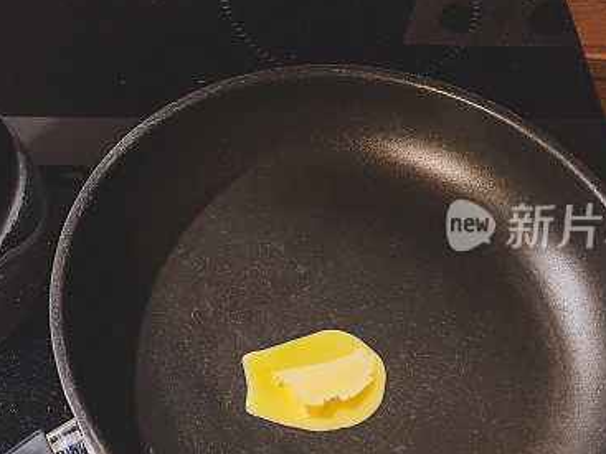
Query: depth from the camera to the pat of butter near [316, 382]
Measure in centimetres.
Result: The depth is 69.4 centimetres.
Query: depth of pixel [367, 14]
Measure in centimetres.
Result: The depth is 84.8 centimetres.
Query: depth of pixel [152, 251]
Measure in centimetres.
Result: The depth is 74.1 centimetres.
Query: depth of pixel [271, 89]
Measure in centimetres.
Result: The depth is 76.8 centimetres.
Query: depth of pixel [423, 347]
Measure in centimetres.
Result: The depth is 71.6 centimetres.
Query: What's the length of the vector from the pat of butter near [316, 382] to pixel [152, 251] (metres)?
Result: Looks like 0.108 metres.
